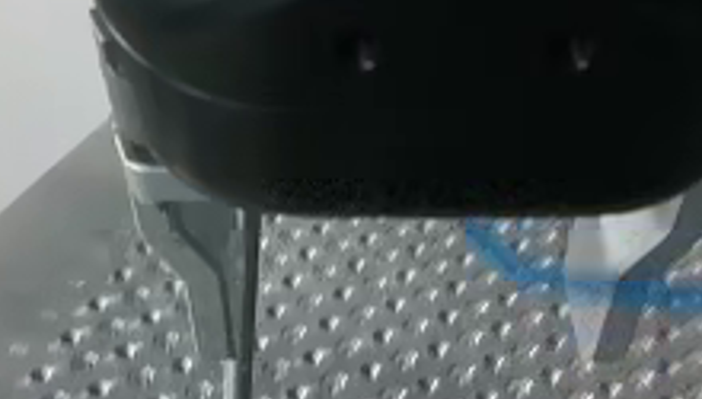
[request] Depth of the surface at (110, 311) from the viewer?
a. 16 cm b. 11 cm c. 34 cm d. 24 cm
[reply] c
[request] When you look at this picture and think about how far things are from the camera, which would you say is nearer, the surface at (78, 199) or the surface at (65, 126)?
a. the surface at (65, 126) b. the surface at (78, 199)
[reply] b
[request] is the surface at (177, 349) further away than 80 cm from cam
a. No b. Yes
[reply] a
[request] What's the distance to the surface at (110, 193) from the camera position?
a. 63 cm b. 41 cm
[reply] b
